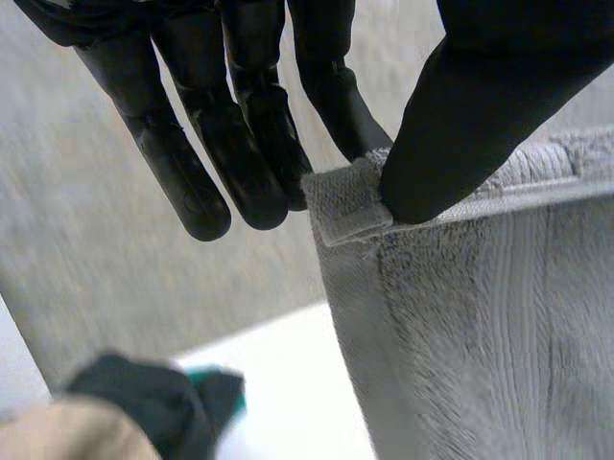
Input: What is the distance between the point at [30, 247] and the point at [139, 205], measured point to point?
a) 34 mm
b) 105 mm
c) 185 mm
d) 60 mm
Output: c
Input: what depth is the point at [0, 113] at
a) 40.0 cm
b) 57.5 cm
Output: b
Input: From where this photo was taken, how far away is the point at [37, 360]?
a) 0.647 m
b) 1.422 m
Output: a
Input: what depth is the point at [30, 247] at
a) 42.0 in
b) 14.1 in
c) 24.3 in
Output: c
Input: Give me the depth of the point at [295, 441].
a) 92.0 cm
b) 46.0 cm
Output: b
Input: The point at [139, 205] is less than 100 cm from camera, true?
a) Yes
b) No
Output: a
